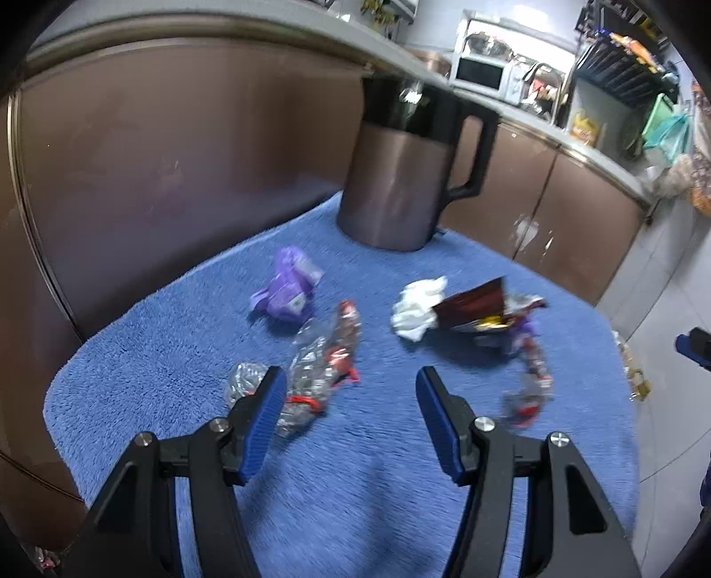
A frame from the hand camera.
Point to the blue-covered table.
<369, 507>

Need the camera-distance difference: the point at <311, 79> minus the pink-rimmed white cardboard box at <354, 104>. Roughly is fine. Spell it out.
not in this picture

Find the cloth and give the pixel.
<356, 489>

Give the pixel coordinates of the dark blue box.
not in this picture

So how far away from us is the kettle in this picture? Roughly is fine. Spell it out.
thirty-one centimetres

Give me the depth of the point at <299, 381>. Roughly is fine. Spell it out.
eighteen centimetres

